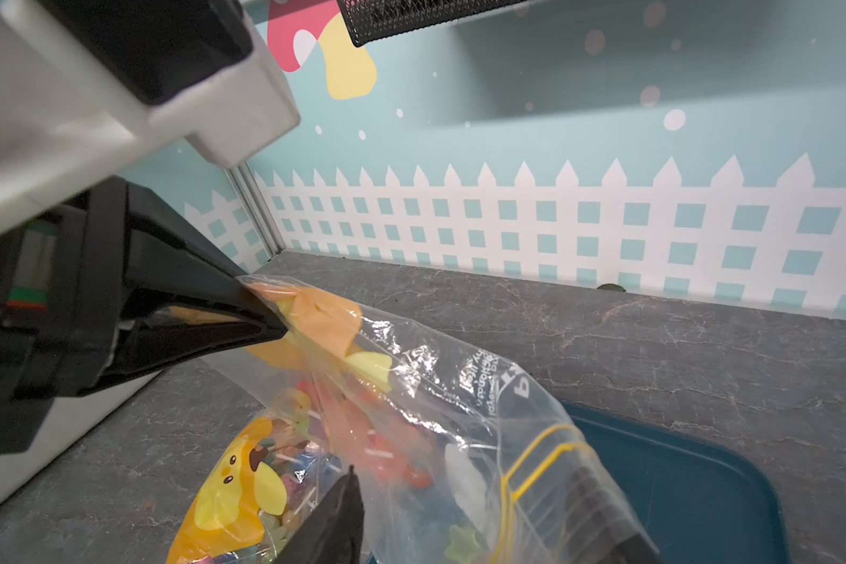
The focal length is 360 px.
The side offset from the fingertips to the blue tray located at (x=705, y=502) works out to 192 millimeters right.
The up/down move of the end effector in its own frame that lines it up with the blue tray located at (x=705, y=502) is 174 millimeters down.
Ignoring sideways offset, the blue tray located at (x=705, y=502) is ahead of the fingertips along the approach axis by 125 millimeters.
